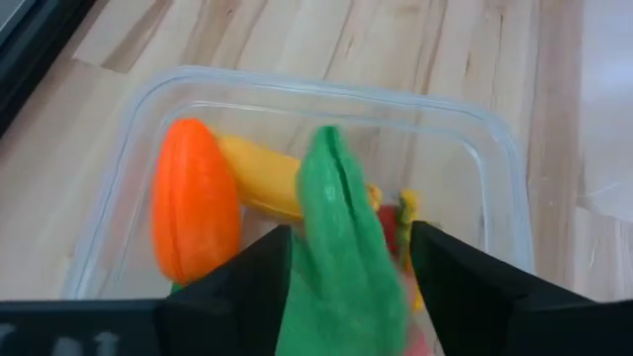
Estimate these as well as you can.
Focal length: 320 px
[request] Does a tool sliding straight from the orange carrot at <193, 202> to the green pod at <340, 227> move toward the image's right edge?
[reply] yes
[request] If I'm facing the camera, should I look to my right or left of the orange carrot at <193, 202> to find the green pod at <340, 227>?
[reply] left
